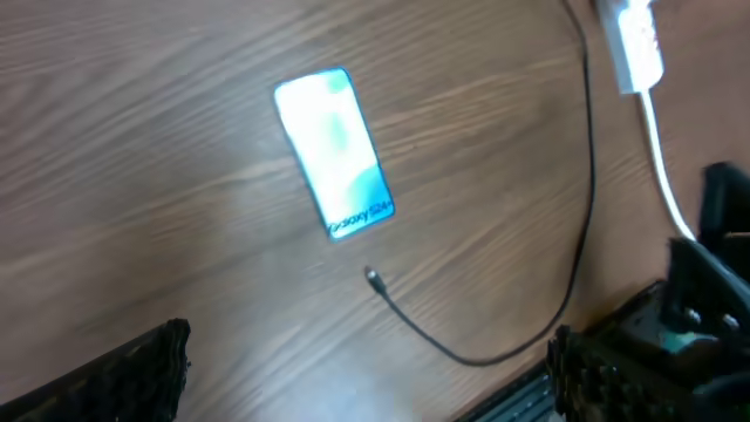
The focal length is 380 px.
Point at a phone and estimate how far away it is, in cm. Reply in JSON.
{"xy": [316, 99], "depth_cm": 35.5}
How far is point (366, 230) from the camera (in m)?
0.392
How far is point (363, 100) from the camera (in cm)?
37.9
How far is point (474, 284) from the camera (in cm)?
44.7
